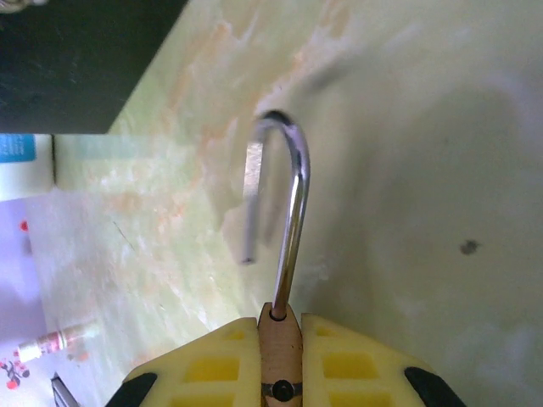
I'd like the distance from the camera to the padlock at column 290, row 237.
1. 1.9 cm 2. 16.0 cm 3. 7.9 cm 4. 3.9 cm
3.
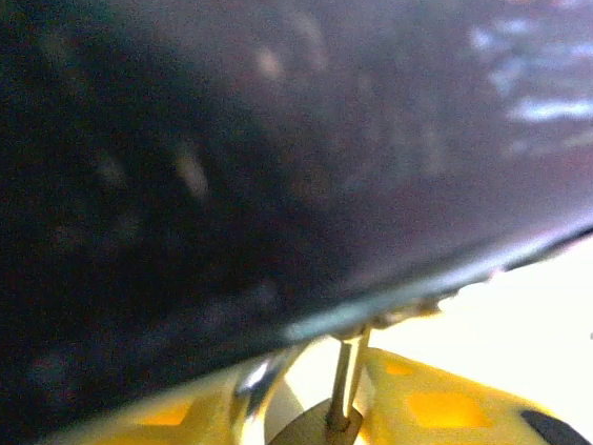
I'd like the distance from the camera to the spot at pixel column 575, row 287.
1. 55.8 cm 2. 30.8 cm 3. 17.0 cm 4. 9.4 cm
3.
